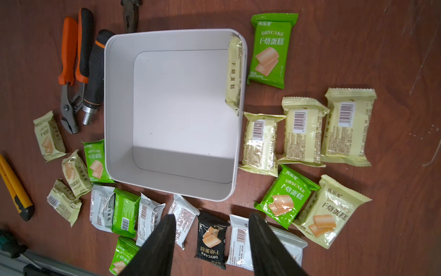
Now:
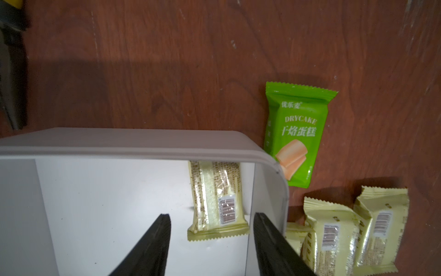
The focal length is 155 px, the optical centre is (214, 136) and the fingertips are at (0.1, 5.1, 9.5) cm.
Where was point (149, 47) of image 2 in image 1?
[191, 6]
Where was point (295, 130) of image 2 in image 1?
[269, 40]
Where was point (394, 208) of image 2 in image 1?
[356, 101]
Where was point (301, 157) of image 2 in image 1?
[275, 60]
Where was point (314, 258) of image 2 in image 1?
[287, 138]
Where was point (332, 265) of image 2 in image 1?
[302, 146]
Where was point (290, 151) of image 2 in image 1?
[266, 55]
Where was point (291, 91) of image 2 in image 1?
[266, 16]
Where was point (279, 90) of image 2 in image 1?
[259, 17]
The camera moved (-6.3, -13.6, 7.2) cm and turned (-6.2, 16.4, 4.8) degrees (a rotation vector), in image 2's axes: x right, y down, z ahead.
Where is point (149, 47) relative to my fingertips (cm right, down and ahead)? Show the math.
In image 1: (191, 6)
Lens distortion: small, but non-square pixels can throw off triangulation
Estimated depth ≈ 11.9 cm
Right of the camera ≈ -5.0 cm
Down from the camera ≈ -6.4 cm
Offset = (right, down, depth) - fingertips = (-5.0, -6.4, 11.9) - (0.1, 5.1, 9.5) = (-5.1, -11.5, 2.4) cm
Between the fingers? no
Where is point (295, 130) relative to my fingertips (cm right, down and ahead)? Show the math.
In image 1: (269, 40)
Lens distortion: small, but non-square pixels can throw off triangulation
Estimated depth ≈ 12.6 cm
Right of the camera = (x - centre x) · depth / focal length = (295 - 214) · 12.6 / 155 = 6.6 cm
Down from the camera = (y - centre y) · depth / focal length = (130 - 136) · 12.6 / 155 = -0.5 cm
Offset = (right, down, depth) - fingertips = (6.6, -0.5, 12.6) - (0.1, 5.1, 9.5) = (6.5, -5.6, 3.1) cm
Between the fingers? no
